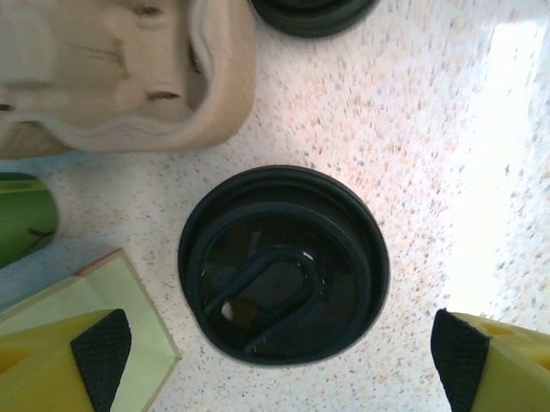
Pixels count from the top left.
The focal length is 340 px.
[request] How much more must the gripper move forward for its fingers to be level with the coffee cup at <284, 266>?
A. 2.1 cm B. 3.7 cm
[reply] B
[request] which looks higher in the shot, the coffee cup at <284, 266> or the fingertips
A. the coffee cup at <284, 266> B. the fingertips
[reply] A
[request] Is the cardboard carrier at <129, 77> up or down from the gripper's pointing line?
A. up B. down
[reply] A
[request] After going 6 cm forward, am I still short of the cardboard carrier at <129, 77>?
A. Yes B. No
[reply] A
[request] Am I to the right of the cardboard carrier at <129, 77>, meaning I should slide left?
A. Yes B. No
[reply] A
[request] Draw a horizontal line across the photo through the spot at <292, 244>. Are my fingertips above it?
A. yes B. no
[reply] B
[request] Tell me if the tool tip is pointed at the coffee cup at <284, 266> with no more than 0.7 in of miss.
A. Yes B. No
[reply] A
